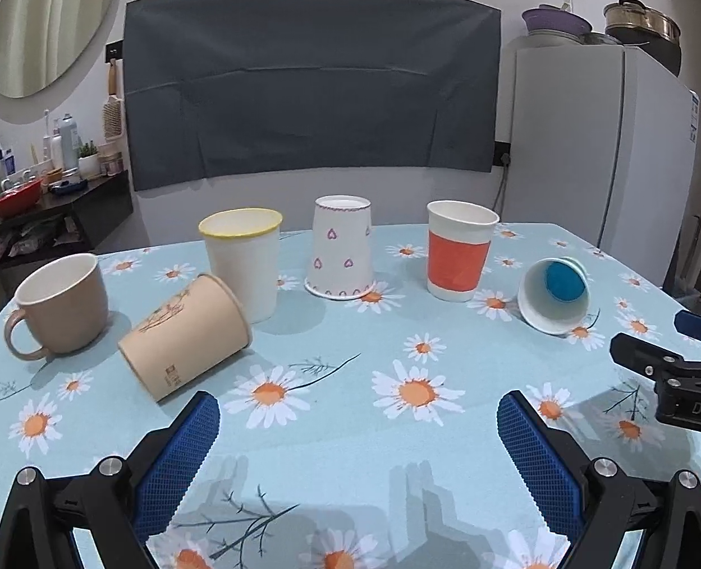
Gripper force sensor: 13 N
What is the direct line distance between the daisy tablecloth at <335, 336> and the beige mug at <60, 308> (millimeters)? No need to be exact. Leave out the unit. 247
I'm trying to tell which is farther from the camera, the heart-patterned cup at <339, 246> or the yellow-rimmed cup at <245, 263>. heart-patterned cup
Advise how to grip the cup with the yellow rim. Gently by its sides, without squeezing hard.
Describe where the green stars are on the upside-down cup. The upside-down cup has pinkish hearts on it, not green stars.
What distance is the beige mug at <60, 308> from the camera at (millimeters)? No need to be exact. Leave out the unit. 217
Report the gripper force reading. The gripper force sensor reads 13 N.
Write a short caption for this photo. A robot gripper faces a row of assorted cups on a floral tablecloth.
